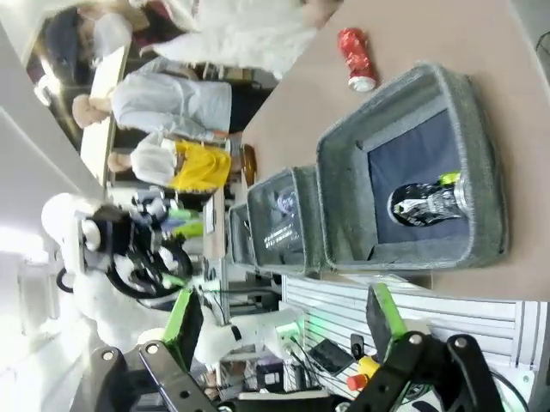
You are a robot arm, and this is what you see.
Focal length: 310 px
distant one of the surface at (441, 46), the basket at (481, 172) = surface at (441, 46)
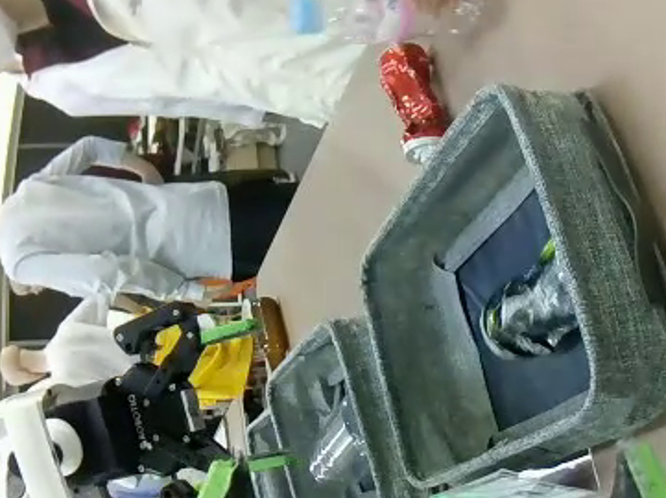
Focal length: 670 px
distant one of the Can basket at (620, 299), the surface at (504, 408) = surface at (504, 408)
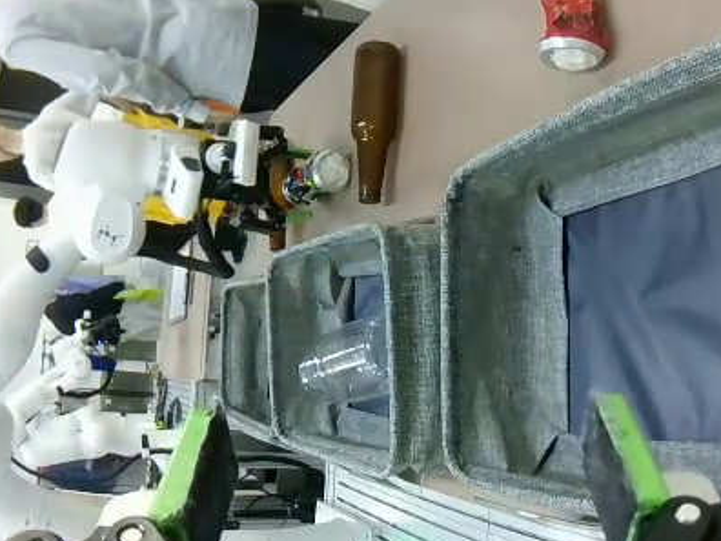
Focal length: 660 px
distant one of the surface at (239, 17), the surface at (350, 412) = surface at (239, 17)
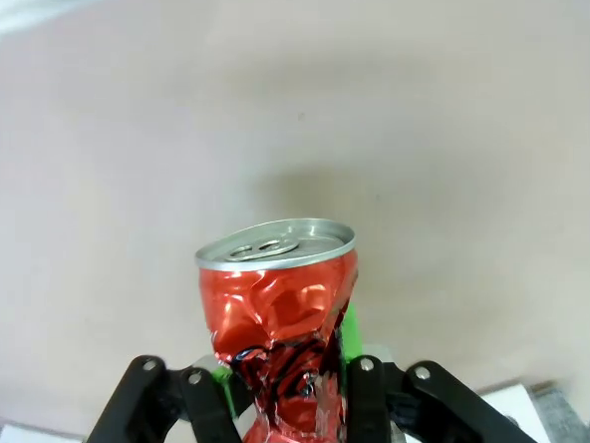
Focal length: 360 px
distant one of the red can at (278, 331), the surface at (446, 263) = surface at (446, 263)
